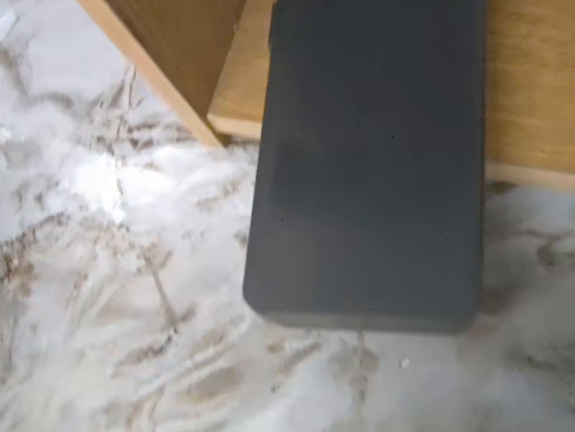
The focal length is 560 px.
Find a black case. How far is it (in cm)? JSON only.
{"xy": [362, 255], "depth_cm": 16.0}
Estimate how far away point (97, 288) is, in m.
0.241
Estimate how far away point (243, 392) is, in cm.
20.8
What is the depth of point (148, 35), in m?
0.182
